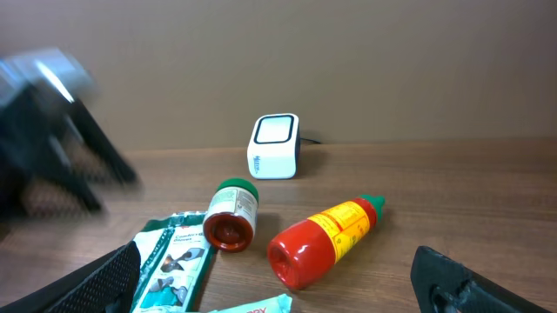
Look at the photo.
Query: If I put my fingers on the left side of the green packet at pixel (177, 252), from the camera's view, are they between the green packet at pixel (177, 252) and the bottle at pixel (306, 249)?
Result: no
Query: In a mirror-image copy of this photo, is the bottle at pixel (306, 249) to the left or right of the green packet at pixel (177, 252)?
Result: left
